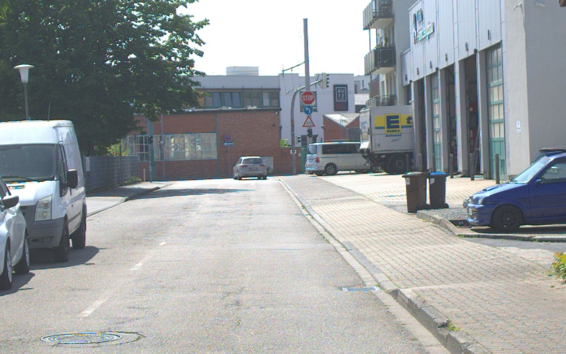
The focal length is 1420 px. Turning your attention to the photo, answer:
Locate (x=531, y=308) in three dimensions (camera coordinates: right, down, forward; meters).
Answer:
(2.35, 1.23, 13.42)

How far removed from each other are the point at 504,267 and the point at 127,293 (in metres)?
5.12

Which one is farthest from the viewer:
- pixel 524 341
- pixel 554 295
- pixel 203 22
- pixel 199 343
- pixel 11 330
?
pixel 203 22

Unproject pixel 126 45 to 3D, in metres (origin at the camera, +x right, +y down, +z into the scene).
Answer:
(-7.31, -6.09, 65.95)

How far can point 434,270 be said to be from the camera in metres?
19.1

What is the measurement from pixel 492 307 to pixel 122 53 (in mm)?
59743

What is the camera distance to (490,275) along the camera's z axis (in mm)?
17814

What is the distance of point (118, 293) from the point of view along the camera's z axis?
55.2 ft

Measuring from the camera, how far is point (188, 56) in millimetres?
70691

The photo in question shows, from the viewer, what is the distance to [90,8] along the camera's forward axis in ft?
211

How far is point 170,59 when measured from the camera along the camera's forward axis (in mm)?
69942

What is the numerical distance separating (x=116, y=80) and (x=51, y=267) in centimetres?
4239

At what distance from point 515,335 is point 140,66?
179 feet

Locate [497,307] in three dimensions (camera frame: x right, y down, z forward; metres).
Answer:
(2.06, 1.24, 13.64)

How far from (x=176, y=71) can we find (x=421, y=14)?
65.1 feet

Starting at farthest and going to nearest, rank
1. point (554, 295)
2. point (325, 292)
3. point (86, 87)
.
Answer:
point (86, 87) > point (325, 292) > point (554, 295)

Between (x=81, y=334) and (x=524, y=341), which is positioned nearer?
(x=524, y=341)

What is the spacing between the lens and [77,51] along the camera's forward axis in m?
66.8

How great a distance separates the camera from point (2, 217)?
17794mm

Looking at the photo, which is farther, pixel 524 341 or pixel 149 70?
pixel 149 70

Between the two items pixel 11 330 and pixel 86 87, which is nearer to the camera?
pixel 11 330

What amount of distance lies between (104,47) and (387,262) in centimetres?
4666

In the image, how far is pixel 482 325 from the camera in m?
12.2
